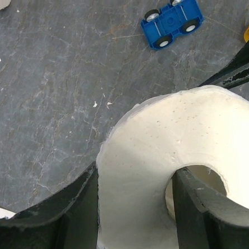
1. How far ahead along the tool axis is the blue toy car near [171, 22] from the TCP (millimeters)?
313 mm
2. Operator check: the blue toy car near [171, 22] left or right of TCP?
Right
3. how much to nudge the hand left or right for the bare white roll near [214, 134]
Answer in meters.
Right 0.039 m
